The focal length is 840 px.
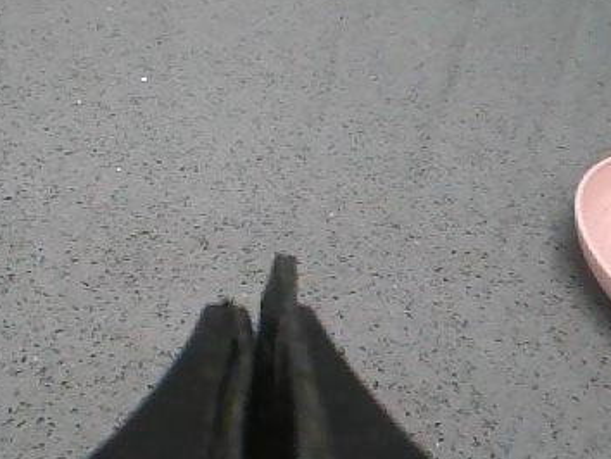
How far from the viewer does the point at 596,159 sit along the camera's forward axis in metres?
0.52

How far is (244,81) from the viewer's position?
53.0 centimetres

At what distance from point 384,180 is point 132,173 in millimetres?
135

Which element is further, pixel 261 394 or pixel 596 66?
pixel 596 66

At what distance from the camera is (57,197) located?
1.323ft

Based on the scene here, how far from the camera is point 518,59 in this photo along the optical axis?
62.2cm

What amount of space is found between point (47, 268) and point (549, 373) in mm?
215

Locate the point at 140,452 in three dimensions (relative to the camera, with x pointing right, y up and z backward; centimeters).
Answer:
(-1.5, -2.1, -8.0)

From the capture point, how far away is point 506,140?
20.41 inches

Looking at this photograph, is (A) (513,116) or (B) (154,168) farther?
(A) (513,116)

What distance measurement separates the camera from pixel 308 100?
52.1 centimetres

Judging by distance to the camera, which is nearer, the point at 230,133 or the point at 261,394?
the point at 261,394

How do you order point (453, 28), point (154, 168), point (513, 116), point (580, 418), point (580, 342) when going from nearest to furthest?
point (580, 418) < point (580, 342) < point (154, 168) < point (513, 116) < point (453, 28)

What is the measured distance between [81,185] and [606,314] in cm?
25.5

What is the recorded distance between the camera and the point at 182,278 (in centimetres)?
37.0

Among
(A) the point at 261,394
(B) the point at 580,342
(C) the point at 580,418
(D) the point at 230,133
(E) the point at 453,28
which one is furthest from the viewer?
(E) the point at 453,28

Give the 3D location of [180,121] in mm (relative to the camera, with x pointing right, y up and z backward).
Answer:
(-71, 61, -477)

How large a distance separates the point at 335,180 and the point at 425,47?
0.21m

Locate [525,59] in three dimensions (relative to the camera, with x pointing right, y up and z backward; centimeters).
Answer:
(16.1, 12.5, -62.4)

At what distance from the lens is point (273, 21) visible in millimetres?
614

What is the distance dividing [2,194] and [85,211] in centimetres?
4.1

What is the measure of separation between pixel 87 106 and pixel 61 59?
0.06 metres

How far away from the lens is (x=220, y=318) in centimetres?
11.8
